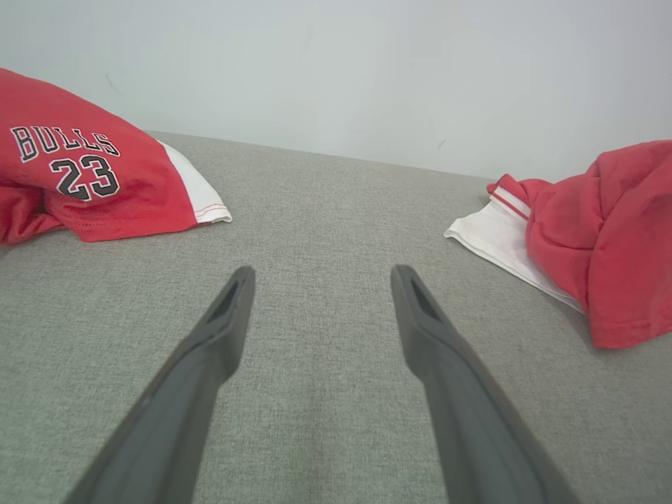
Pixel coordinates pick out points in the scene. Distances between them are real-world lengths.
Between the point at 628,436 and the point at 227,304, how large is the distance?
0.819 ft

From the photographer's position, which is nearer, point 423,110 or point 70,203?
point 70,203

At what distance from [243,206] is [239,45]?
39.7 cm

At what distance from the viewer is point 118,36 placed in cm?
53.1

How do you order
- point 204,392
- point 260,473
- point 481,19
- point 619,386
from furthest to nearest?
point 481,19 → point 619,386 → point 260,473 → point 204,392

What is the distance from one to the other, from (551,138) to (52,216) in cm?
78.5

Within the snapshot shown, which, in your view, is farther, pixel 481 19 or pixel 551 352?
pixel 481 19

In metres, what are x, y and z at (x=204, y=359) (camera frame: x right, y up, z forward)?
(-0.030, -0.024, 0.074)

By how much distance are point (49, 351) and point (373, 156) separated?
0.597 meters

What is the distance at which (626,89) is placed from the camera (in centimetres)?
62.9

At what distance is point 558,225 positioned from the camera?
293 mm

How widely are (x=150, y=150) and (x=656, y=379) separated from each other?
0.415 m

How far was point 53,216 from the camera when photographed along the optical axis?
0.231 m

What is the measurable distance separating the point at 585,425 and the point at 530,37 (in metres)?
0.623

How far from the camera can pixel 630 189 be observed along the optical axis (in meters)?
0.259

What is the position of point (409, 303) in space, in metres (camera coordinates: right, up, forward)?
(0.020, -0.014, 0.093)

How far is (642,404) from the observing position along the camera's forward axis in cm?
21.5

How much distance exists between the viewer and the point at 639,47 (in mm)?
590

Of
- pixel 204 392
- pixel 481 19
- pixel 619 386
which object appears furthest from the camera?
pixel 481 19

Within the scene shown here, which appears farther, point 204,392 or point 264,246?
point 264,246

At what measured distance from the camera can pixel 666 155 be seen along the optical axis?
0.813 ft

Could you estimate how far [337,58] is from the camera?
22.70 inches

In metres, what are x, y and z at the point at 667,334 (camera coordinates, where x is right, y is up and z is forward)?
(0.266, -0.066, 0.270)
